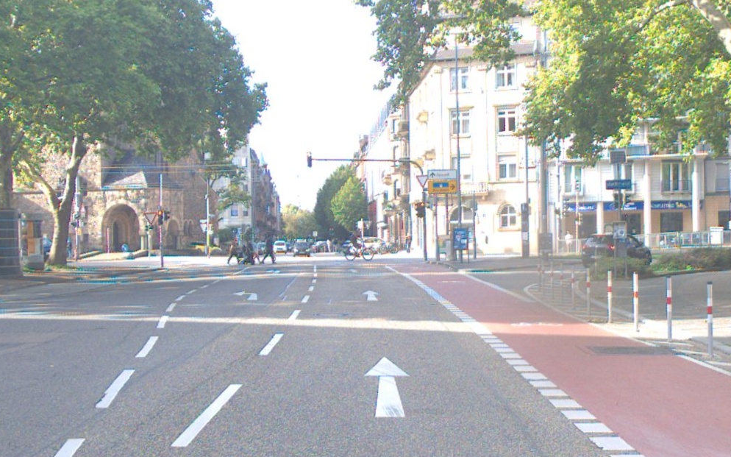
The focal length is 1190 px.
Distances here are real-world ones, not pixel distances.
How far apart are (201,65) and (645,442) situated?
149ft

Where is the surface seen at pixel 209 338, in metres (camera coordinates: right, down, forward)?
(-2.30, 1.54, 17.61)

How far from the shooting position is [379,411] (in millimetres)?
10252

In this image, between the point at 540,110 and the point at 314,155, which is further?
the point at 314,155

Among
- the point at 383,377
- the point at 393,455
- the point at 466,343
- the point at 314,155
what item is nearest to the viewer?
the point at 393,455

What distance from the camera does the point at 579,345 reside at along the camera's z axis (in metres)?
16.4

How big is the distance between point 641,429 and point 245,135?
2327 inches

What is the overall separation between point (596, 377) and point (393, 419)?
3.72 metres

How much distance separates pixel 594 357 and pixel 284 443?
277 inches

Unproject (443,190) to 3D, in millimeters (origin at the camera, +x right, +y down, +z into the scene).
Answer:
(3935, -1817, 60095)

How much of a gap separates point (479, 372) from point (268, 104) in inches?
2160

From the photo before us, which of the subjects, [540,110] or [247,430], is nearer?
[247,430]

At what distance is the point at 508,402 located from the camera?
1096 cm

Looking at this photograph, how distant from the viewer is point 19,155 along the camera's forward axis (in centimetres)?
5983

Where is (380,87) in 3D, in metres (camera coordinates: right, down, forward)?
(0.37, -3.24, 28.75)

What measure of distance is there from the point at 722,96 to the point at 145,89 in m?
22.7

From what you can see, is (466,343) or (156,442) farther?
(466,343)

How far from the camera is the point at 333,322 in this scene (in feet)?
68.0

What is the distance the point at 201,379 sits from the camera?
1255 centimetres

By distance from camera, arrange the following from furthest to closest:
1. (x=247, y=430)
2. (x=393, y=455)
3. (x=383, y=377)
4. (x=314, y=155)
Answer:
(x=314, y=155), (x=383, y=377), (x=247, y=430), (x=393, y=455)

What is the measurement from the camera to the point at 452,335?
18.2 m

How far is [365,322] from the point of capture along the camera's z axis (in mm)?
20808

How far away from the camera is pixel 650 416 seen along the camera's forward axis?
1013 cm
